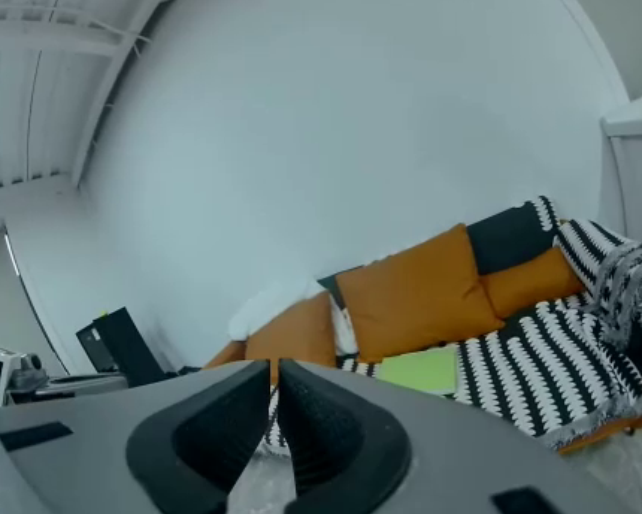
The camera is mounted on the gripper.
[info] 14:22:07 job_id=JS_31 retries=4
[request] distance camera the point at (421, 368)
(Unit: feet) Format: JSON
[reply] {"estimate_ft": 2.2}
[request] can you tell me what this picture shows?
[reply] it's a tilted wide-angle view past a gripper towards a couch covered with cushions and patterned throws against a plain white wall.
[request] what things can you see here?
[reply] a couch with orange-brown and dark cushions, black and white patterned throws, a flat light green item, a white wall and the black fingers of a gripper.
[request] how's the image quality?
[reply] it's a bit soft and low-res, with a cool tint and a wide-angle warp, but the main things are still easy to make out.
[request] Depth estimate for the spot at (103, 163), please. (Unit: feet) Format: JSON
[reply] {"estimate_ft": 4.8}
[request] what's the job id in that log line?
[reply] JS_31
